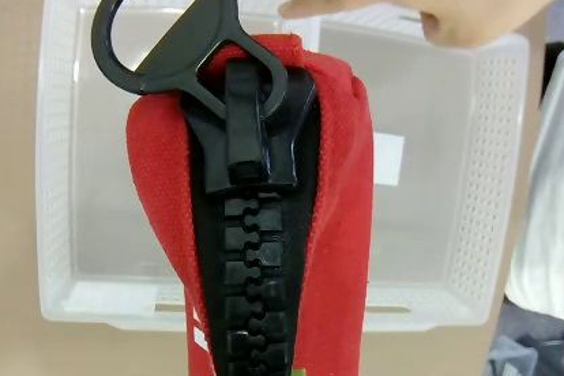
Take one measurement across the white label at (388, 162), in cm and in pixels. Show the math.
Real span ≈ 5.0 cm
Edges: (388, 134), (388, 184)
Span in the image = 184 - 134 = 50 px
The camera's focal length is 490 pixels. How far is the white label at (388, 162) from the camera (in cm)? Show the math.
Depth = focal length * real span / span in the image = 490 * 5.0 / 50 = 49.0 cm
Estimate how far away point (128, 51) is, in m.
0.408
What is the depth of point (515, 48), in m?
0.388
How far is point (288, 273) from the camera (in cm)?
11.1
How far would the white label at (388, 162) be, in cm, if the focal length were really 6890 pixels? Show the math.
Depth = focal length * real span / span in the image = 6890 * 5.0 / 50 = 689.0 cm
